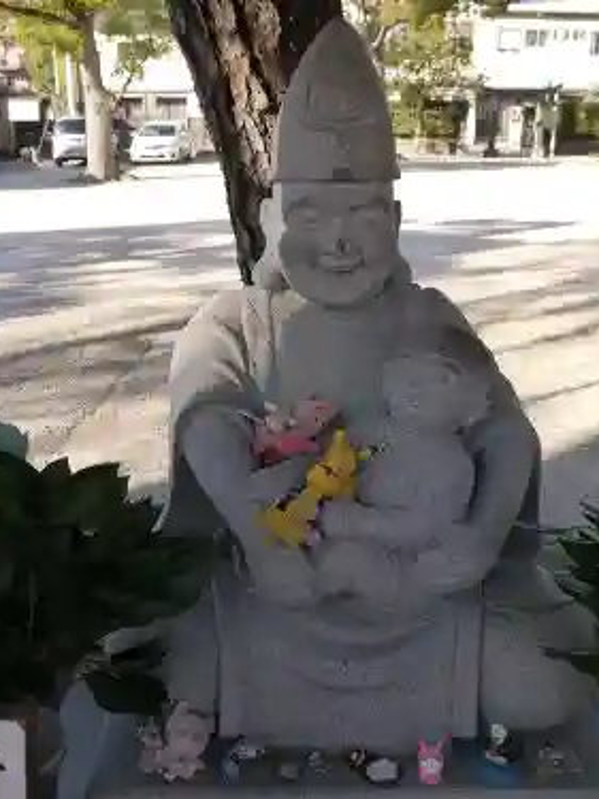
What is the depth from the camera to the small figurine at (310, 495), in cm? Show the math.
Edge pixels: (356, 447), (277, 539)
Physical size parallel to the image plane ~ 16.9 cm
Apparent size = sqrt((356 - 277)**2 + (539 - 447)**2) = 121 px
Focal length ~ 1050 px
Distance = focal length * physical size / apparent size = 1050 * 16.9 / 121 = 146.7 cm
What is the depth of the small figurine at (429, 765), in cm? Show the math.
Edge pixels: (430, 742), (430, 785)
Physical size parallel to the image plane ~ 6.0 cm
Apparent size = 785 - 742 = 43 px
Distance = focal length * physical size / apparent size = 1050 * 6.0 / 43 = 146.5 cm
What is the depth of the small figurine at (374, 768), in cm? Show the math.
Edge pixels: (347, 759), (402, 774)
Physical size parallel to the image plane ~ 8.0 cm
Apparent size = sqrt((402 - 347)**2 + (774 - 759)**2) = 57 px
Distance = focal length * physical size / apparent size = 1050 * 8.0 / 57 = 147.4 cm
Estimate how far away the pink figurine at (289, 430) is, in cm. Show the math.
Edge pixels: (251, 419), (335, 419)
Physical size parallel to the image plane ~ 12.3 cm
Apparent size = 335 - 251 = 84 px
Distance = focal length * physical size / apparent size = 1050 * 12.3 / 84 = 153.8 cm
